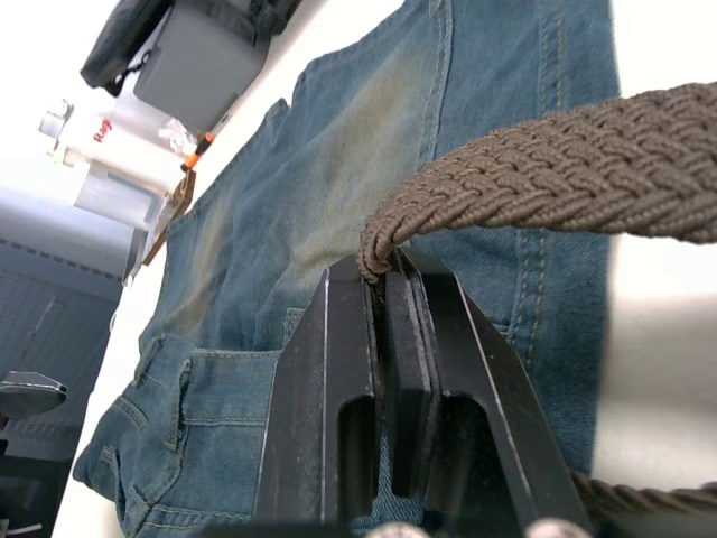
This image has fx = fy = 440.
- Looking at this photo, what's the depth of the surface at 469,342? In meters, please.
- About 0.064 meters.
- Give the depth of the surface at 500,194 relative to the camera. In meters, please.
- About 0.063 meters.
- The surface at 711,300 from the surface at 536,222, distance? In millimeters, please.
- About 64 millimeters.
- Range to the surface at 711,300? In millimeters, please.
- About 95 millimeters.
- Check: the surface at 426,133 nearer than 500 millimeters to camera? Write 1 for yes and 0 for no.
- 1
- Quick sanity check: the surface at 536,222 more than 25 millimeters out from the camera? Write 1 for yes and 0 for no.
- 1
